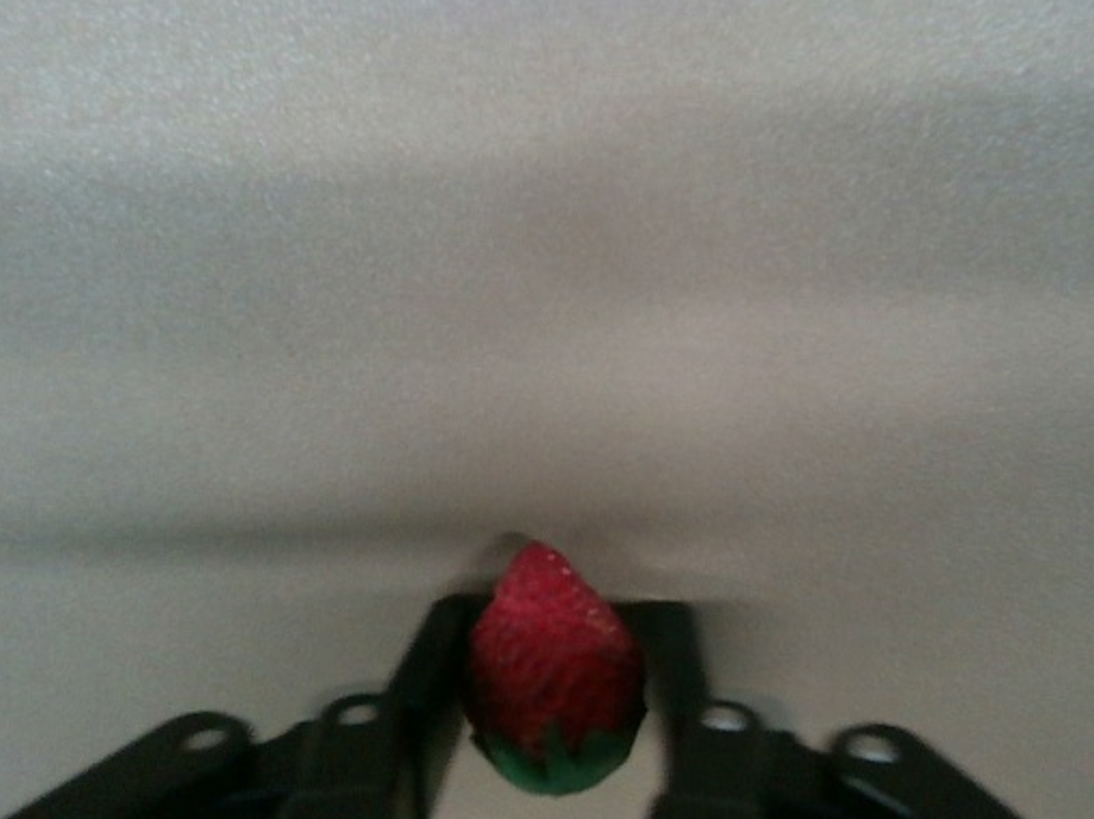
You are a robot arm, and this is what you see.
<question>Can I get the width of the strawberry?</question>
<answer>1.3 inches.</answer>
<question>What's the depth of the strawberry in this frame?</question>
<answer>5.2 inches.</answer>
